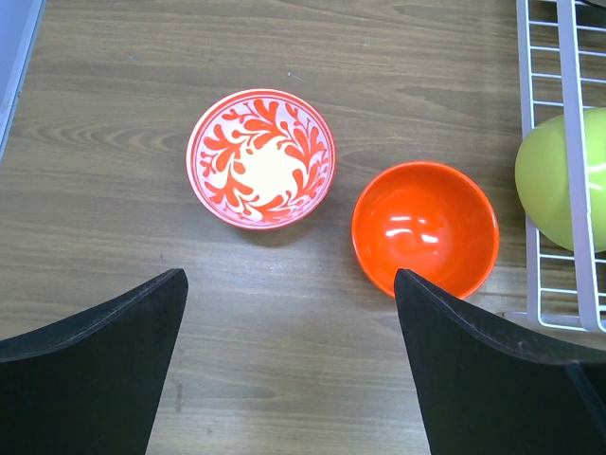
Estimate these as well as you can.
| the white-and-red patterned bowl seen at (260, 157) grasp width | 0.11 metres |
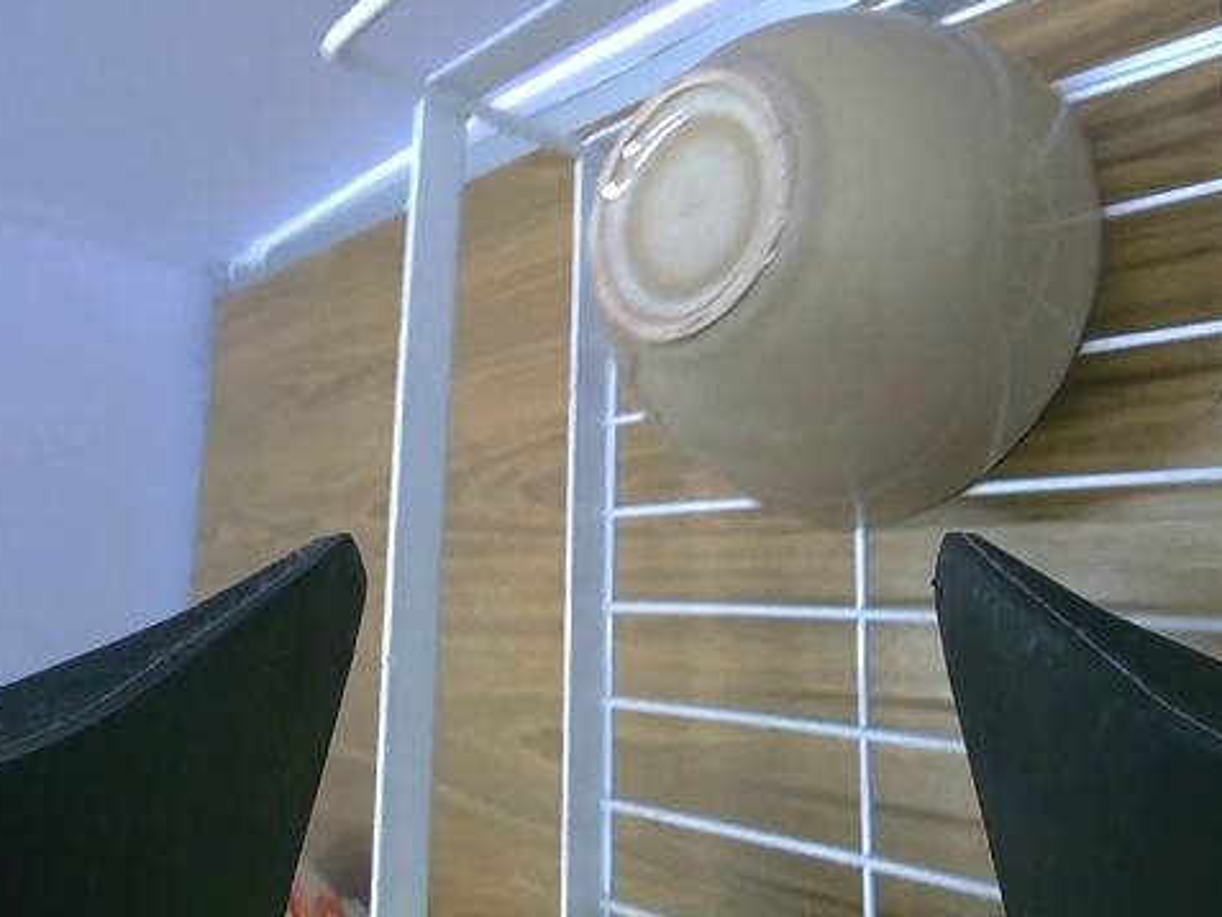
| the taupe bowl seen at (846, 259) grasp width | 0.10 metres |
